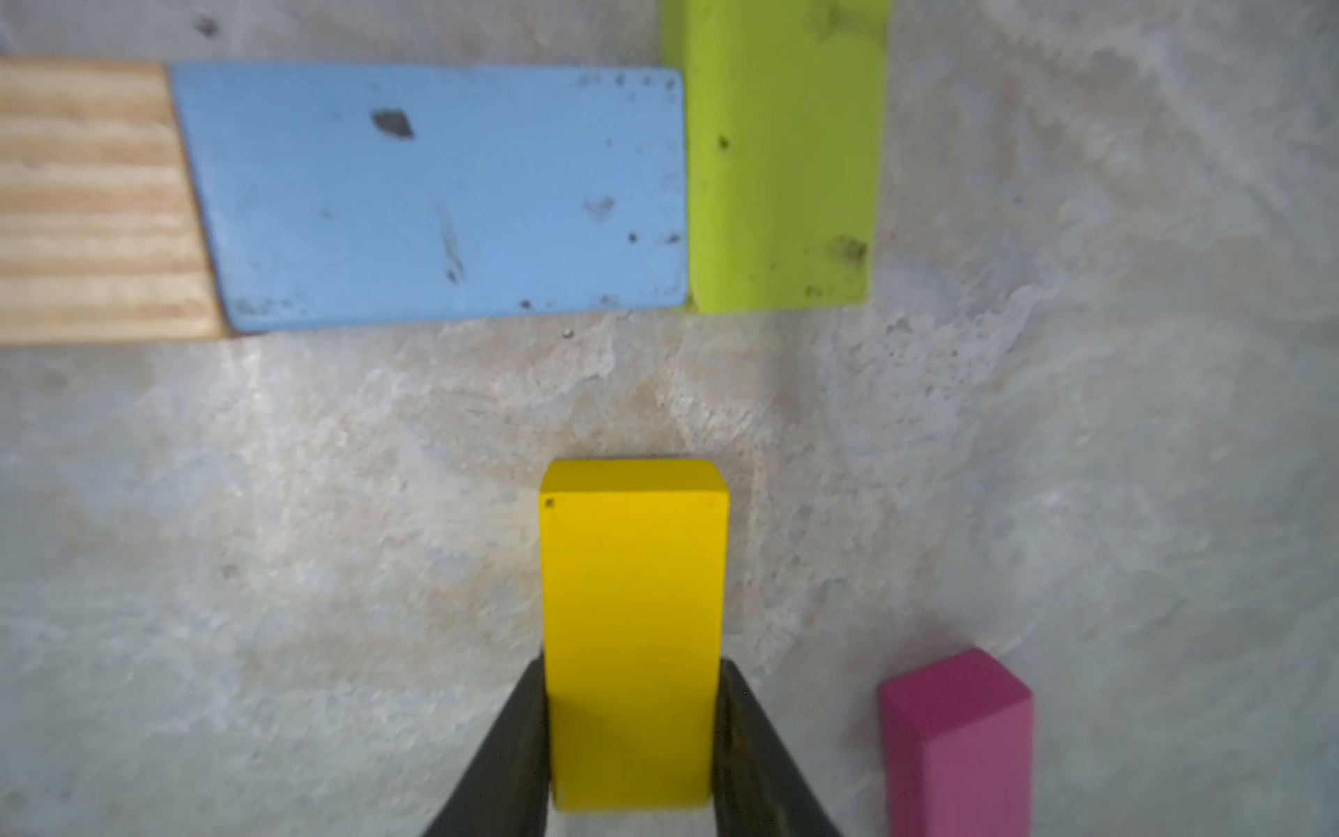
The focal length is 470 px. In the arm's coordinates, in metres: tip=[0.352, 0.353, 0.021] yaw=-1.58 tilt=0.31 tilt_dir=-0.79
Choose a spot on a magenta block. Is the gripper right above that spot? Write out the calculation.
Magenta block: pixel (955, 745)
Where the gripper would land: (643, 686)
Gap right in the picture ≈ 0.068 m
Gap up in the picture ≈ -0.017 m
Picture right, in the arm's axes = (cos(yaw), sin(yaw)) = (cos(-1.58), sin(-1.58)) = (-0.009, -1.000)
Picture up, in the arm's axes = (-sin(yaw), cos(yaw)) = (1.000, -0.009)
Move = gap right × picture right + gap up × picture up = 0.068 × (-0.009, -1.000) + (-0.017) × (1.000, -0.009) = (-0.018, -0.068) m
Target = tip + move = (0.352, 0.353) + (-0.018, -0.068) = (0.334, 0.285) m
Length of the move = √((-0.018)² + (-0.068)²) = 0.070 m
Lined up (within 0.02 m)? 0.070 ≥ 0.02, so no
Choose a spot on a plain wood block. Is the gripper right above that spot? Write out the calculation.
Plain wood block: pixel (95, 204)
Where the gripper would land: (643, 686)
Gap right in the picture ≈ -0.070 m
Gap up in the picture ≈ 0.082 m
Picture right, in the arm's axes = (cos(yaw), sin(yaw)) = (cos(-1.58), sin(-1.58)) = (-0.009, -1.000)
Picture up, in the arm's axes = (-sin(yaw), cos(yaw)) = (1.000, -0.009)
Move = gap right × picture right + gap up × picture up = -0.070 × (-0.009, -1.000) + 0.082 × (1.000, -0.009) = (0.083, 0.069) m
Target = tip + move = (0.352, 0.353) + (0.083, 0.069) = (0.435, 0.422) m
Length of the move = √(0.083² + 0.069²) = 0.108 m
Lined up (within 0.02 m)? 0.108 ≥ 0.02, so no
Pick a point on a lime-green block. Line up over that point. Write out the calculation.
Lime-green block: pixel (782, 153)
Where the gripper would land: (643, 686)
Gap right in the picture ≈ 0.018 m
Gap up in the picture ≈ 0.091 m
Picture right, in the arm's axes = (cos(yaw), sin(yaw)) = (cos(-1.58), sin(-1.58)) = (-0.009, -1.000)
Picture up, in the arm's axes = (-sin(yaw), cos(yaw)) = (1.000, -0.009)
Move = gap right × picture right + gap up × picture up = 0.018 × (-0.009, -1.000) + 0.091 × (1.000, -0.009) = (0.091, -0.019) m
Target = tip + move = (0.352, 0.353) + (0.091, -0.019) = (0.443, 0.334) m
Length of the move = √(0.091² + (-0.019)²) = 0.093 m
Already lined up (within 0.02 m)? 0.093 ≥ 0.02, so no
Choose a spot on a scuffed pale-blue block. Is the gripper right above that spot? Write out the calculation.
Scuffed pale-blue block: pixel (436, 197)
Where the gripper would land: (643, 686)
Gap right in the picture ≈ -0.031 m
Gap up in the picture ≈ 0.084 m
Picture right, in the arm's axes = (cos(yaw), sin(yaw)) = (cos(-1.58), sin(-1.58)) = (-0.009, -1.000)
Picture up, in the arm's axes = (-sin(yaw), cos(yaw)) = (1.000, -0.009)
Move = gap right × picture right + gap up × picture up = -0.031 × (-0.009, -1.000) + 0.084 × (1.000, -0.009) = (0.084, 0.030) m
Target = tip + move = (0.352, 0.353) + (0.084, 0.030) = (0.436, 0.383) m
Length of the move = √(0.084² + 0.030²) = 0.089 m
Lined up (within 0.02 m)? 0.089 ≥ 0.02, so no
